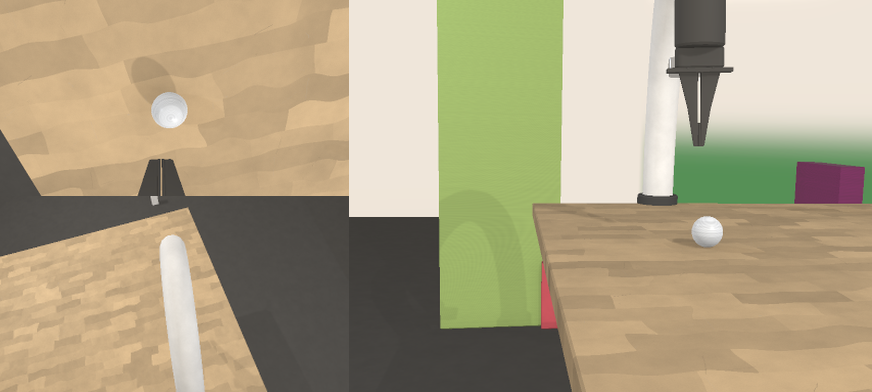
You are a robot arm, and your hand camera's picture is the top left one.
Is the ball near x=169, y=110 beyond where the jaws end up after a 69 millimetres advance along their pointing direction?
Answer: yes
